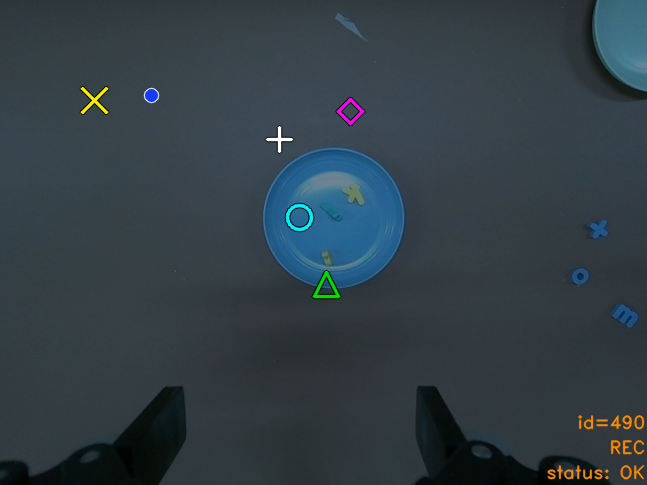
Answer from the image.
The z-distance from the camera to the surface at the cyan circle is 22.2 inches.
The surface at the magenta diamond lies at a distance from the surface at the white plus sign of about 4.2 inches.
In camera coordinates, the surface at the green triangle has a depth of 22.2 inches.
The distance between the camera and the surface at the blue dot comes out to 21.5 inches.
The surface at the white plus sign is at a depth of 21.9 inches.
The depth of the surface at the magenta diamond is 21.8 inches.
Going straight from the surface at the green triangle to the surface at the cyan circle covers 4.1 inches.
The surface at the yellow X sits 21.5 inches from the camera.
